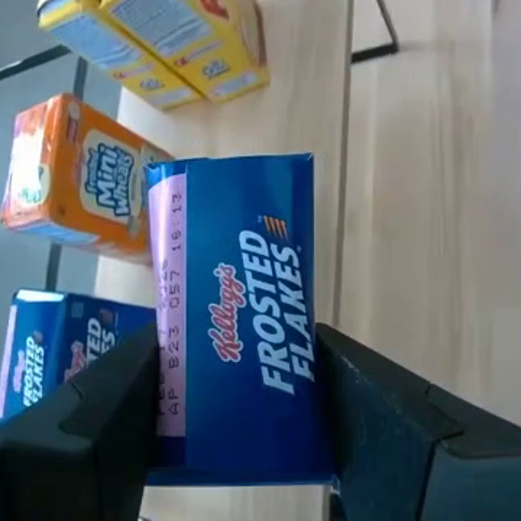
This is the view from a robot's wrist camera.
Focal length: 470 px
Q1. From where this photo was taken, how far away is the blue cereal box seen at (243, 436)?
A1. Its depth is about 9 cm.

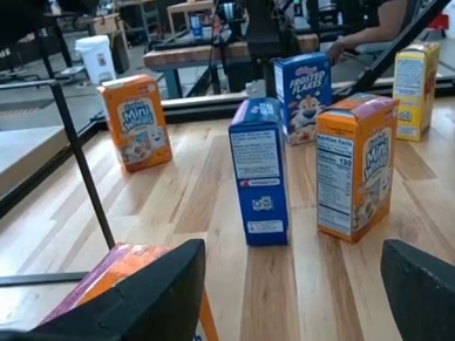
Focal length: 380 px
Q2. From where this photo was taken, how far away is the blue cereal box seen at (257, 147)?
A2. Its depth is about 32 cm.

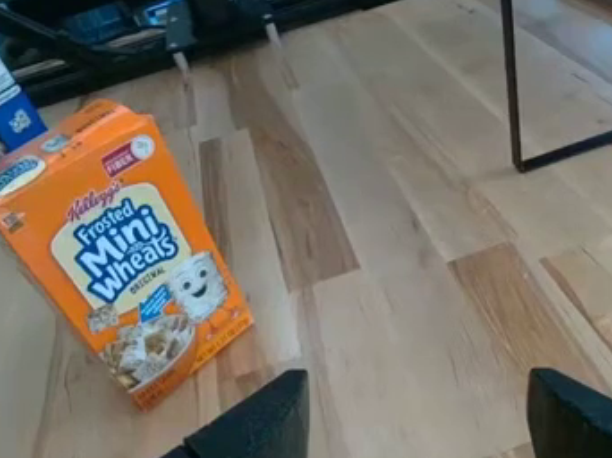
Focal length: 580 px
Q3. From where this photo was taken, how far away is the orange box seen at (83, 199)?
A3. Its depth is about 23 cm.

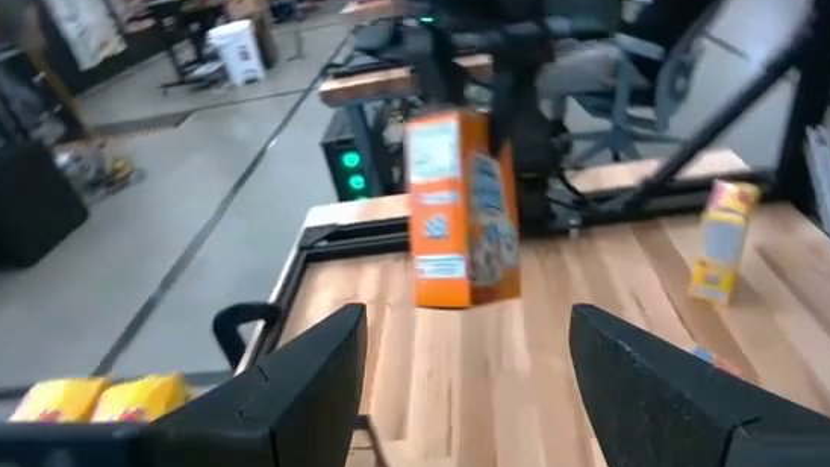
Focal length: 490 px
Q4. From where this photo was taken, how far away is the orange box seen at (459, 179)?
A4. Its depth is about 30 cm.

